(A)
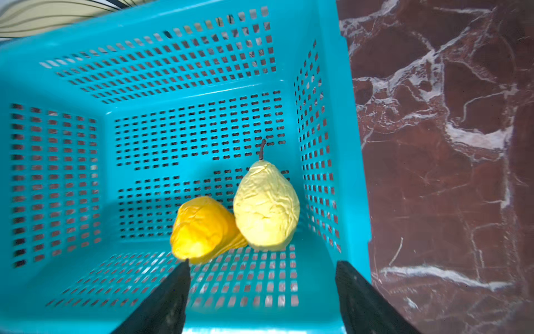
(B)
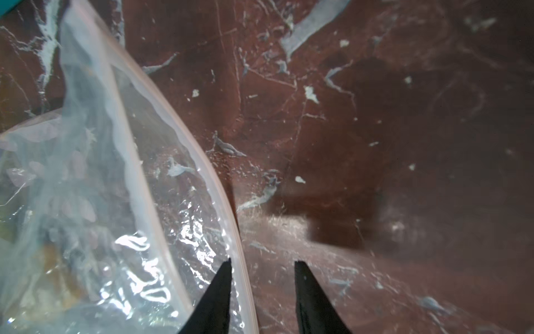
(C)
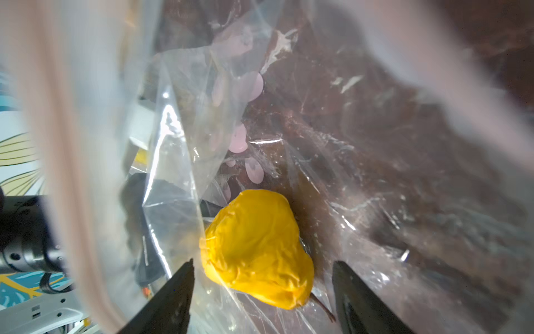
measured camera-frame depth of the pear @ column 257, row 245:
11.8 centimetres
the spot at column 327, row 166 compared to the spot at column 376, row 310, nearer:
the spot at column 376, row 310
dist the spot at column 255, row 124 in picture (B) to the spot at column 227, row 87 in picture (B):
2.4 centimetres
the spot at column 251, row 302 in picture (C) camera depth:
21.7 centimetres
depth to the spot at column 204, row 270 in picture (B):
15.4 centimetres
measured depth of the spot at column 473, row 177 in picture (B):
7.4 centimetres
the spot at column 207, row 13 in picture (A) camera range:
16.5 centimetres
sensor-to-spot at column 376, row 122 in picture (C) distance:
9.5 centimetres
